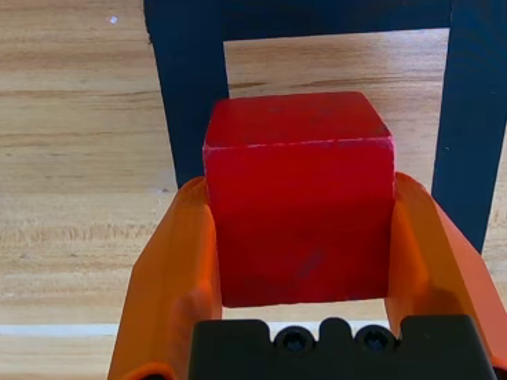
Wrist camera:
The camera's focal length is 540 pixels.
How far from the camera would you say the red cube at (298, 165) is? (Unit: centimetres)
I'd say 11.5 centimetres.
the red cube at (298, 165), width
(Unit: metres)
roughly 0.040 metres
